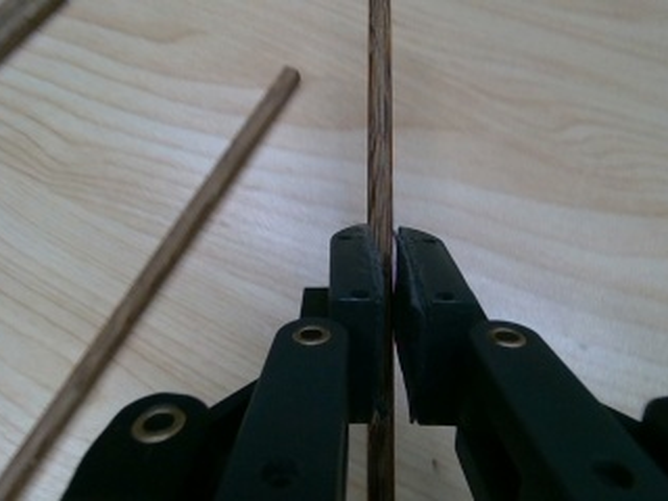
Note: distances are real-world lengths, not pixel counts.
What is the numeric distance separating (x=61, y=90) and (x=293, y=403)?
0.544 ft

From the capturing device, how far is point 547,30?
0.627 feet

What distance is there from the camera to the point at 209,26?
184 mm

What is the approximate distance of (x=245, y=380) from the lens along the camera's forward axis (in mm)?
130

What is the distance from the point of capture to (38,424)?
4.88 inches

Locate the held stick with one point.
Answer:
(380,126)

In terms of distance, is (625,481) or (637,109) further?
(637,109)

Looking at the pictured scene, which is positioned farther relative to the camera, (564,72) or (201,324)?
(564,72)

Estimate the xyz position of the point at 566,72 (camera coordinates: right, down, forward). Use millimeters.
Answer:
(95, -73, 182)

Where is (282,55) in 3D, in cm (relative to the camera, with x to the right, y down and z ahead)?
(-2.0, -7.7, 17.9)

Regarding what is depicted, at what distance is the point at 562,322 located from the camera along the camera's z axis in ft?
0.459

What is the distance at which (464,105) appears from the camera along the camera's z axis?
173 millimetres

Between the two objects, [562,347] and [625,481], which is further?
[562,347]

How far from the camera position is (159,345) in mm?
133

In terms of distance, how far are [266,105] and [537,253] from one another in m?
0.110

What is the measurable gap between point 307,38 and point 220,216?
86mm

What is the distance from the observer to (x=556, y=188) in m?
0.159

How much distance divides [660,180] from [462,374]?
5.46 inches
